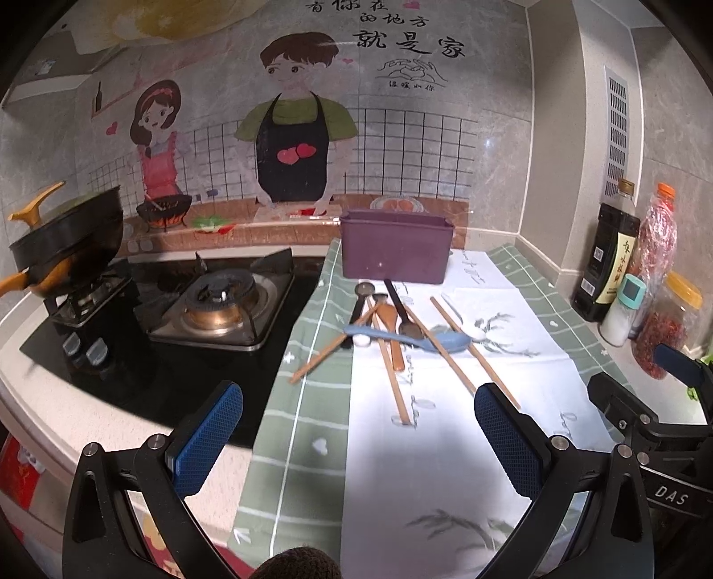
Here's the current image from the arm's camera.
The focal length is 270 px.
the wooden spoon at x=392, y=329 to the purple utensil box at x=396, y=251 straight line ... 14.9 cm
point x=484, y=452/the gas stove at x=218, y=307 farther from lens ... the gas stove at x=218, y=307
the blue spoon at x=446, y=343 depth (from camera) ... 32.2 cm
